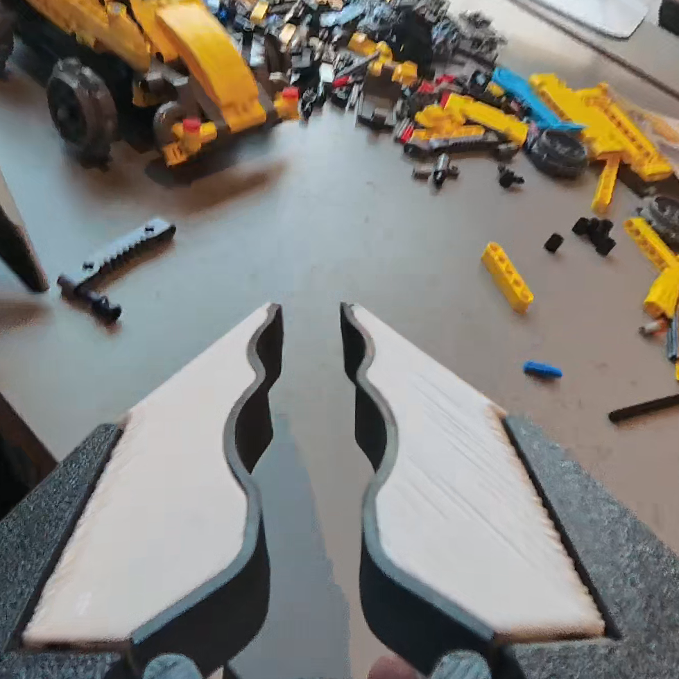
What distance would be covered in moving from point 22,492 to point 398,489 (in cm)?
52.7

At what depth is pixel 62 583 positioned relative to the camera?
0.214 feet

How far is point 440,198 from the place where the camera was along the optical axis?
319 millimetres

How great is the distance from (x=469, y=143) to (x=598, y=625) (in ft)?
1.090

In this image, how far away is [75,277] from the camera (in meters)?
0.207

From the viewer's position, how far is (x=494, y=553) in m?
0.072

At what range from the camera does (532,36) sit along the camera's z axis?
1.731 ft

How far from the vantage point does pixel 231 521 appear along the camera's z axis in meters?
0.075

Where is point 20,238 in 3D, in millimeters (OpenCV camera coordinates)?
(-109, -34, 188)

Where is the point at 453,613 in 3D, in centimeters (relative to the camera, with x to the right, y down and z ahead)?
(1.3, 3.2, 6.5)

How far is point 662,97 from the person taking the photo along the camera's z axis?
0.515 m

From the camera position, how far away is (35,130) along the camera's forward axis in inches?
10.32

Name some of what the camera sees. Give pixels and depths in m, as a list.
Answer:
- yellow car [127, 47]: 0.239 m

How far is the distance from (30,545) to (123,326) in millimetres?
145
